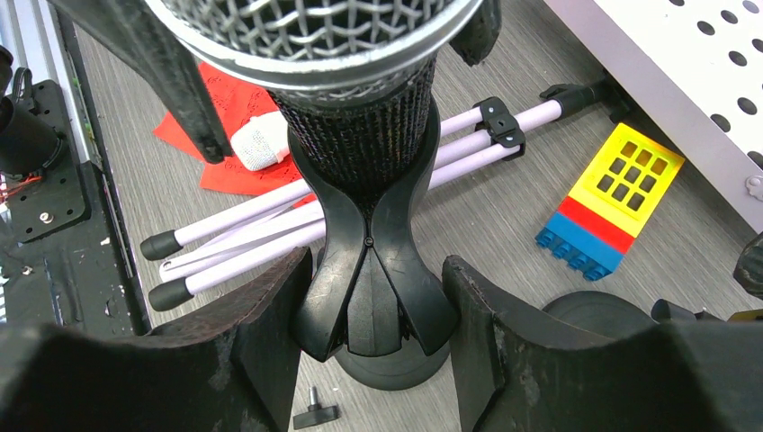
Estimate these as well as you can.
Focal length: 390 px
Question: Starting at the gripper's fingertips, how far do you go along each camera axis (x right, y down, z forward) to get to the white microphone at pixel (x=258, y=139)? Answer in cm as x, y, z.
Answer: (-11.4, -8.9, 21.3)

